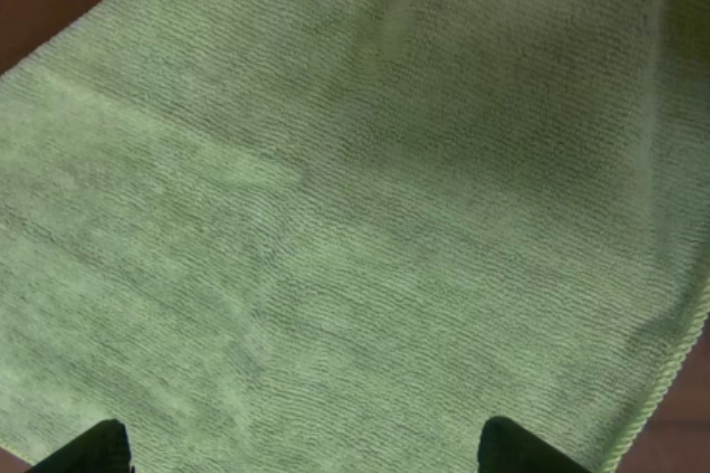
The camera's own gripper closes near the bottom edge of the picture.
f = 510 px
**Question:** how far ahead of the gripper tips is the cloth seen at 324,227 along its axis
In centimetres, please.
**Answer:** 11.1 centimetres

